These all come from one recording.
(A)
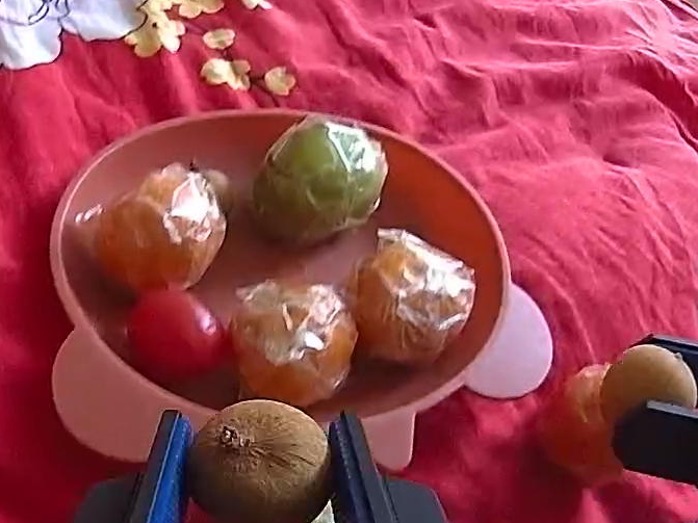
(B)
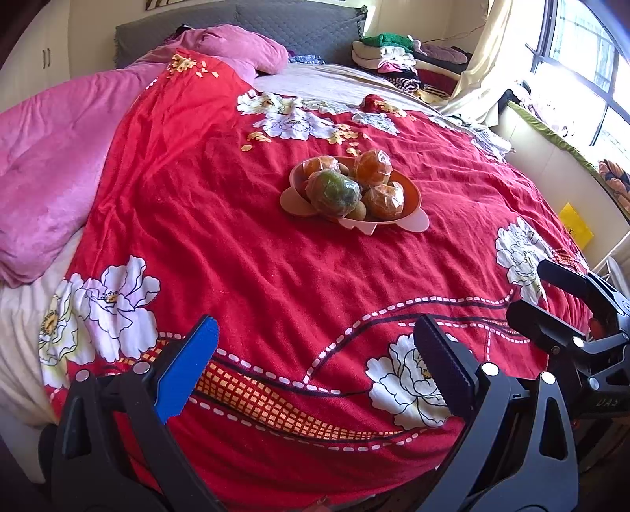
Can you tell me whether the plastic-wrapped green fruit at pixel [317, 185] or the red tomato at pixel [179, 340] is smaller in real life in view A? The red tomato.
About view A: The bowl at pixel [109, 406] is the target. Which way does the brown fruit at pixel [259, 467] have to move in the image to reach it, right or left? Left.
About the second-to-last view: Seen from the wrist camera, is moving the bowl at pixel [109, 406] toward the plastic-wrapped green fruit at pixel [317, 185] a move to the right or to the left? Right.
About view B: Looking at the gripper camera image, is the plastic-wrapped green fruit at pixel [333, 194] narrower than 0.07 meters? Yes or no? Yes.
